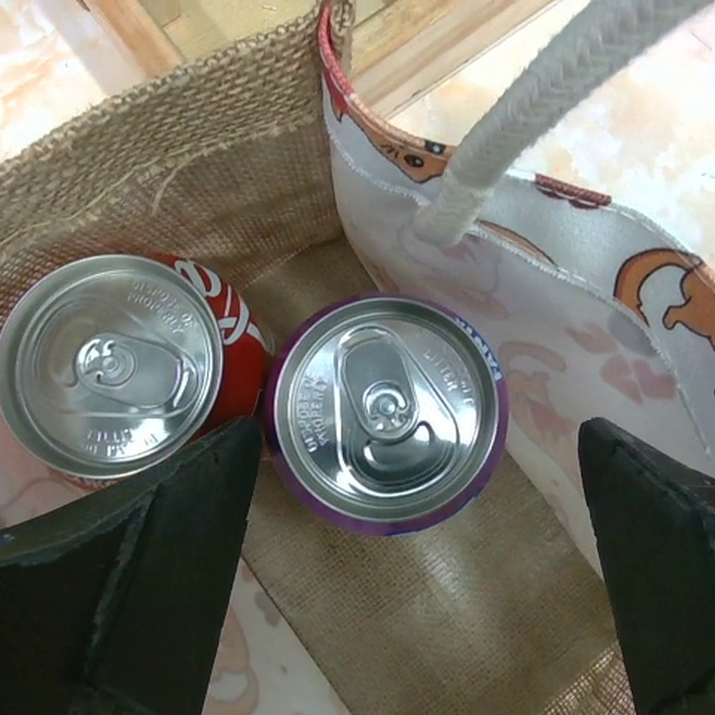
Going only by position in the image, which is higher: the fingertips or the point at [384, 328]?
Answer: the point at [384, 328]
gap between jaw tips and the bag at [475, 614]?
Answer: 13 cm
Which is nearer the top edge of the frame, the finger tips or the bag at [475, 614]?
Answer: the finger tips
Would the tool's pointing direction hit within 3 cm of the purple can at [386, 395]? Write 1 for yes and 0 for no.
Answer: 1
